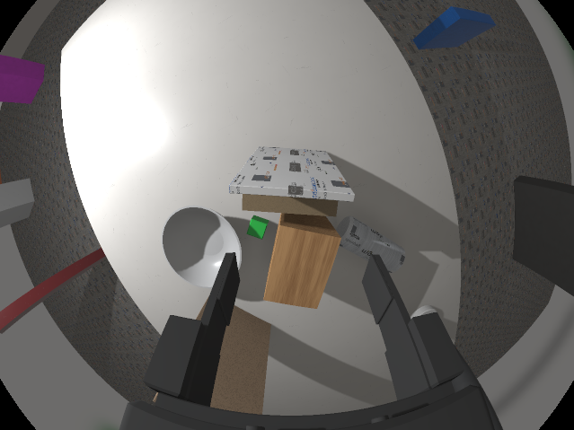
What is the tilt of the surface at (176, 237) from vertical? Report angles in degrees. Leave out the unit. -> 38
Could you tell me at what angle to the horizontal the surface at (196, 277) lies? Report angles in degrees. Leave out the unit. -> 65
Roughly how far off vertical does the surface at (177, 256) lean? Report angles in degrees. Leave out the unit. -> 31
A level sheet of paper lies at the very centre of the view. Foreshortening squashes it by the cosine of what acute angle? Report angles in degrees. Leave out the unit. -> 14
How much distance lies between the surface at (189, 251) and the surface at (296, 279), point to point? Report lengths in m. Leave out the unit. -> 0.224
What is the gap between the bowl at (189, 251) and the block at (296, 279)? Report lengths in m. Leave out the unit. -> 0.046
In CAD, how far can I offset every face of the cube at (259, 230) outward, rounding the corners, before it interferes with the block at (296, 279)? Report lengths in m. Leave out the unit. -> 0.017
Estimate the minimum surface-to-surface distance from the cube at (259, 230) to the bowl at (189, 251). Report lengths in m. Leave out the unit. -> 0.016
